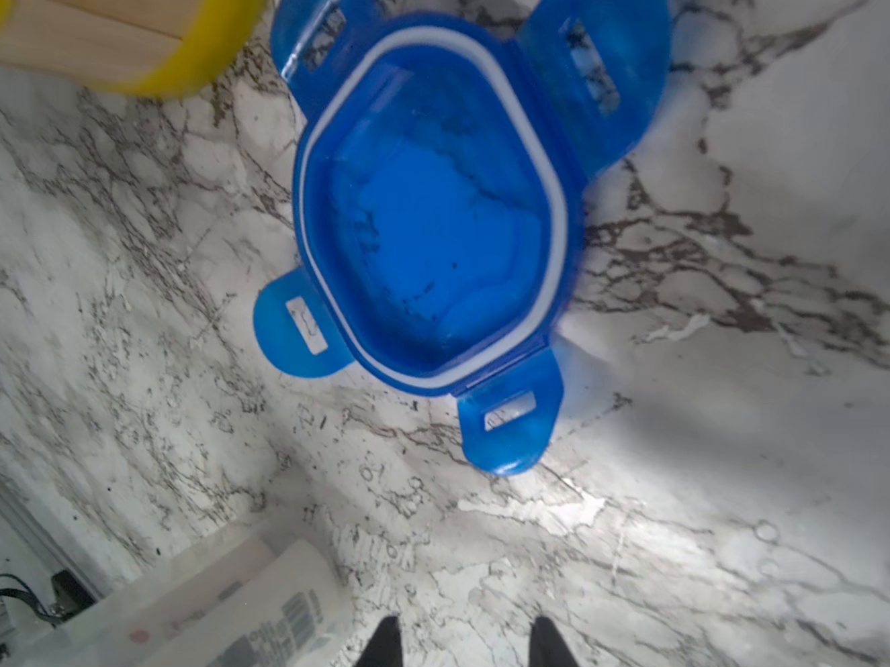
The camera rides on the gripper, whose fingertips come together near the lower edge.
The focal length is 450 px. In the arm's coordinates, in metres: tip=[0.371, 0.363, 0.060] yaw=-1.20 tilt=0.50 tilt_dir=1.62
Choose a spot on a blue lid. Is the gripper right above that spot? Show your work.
Blue lid: pixel (463, 131)
Going straight down, the gripper lands at: (542, 527)
Error right in the picture ≈ -0.024 m
Error up in the picture ≈ 0.099 m
Picture right, in the arm's axes = (cos(yaw), sin(yaw)) = (cos(-1.20), sin(-1.20)) = (0.362, -0.932)
Picture up, in the arm's axes = (-sin(yaw), cos(yaw)) = (0.932, 0.362)
Move = error right × picture right + error up × picture up = -0.024 × (0.362, -0.932) + 0.099 × (0.932, 0.362) = (0.084, 0.058) m
Target = tip + move = (0.371, 0.363) + (0.084, 0.058) = (0.455, 0.421) m
Distance to move = √(0.084² + 0.058²) = 0.102 m
Lined up (within 0.02 m)? 0.102 ≥ 0.02, so no
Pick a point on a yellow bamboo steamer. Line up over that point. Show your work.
Yellow bamboo steamer: pixel (154, 47)
Going straight down, the gripper lands at: (542, 527)
Error right in the picture ≈ -0.116 m
Error up in the picture ≈ 0.126 m
Picture right, in the arm's axes = (cos(yaw), sin(yaw)) = (cos(-1.20), sin(-1.20)) = (0.362, -0.932)
Picture up, in the arm's axes = (-sin(yaw), cos(yaw)) = (0.932, 0.362)
Move = error right × picture right + error up × picture up = -0.116 × (0.362, -0.932) + 0.126 × (0.932, 0.362) = (0.075, 0.154) m
Target = tip + move = (0.371, 0.363) + (0.075, 0.154) = (0.446, 0.517) m
Distance to move = √(0.075² + 0.154²) = 0.171 m
Already lined up (within 0.02 m)? 0.171 ≥ 0.02, so no
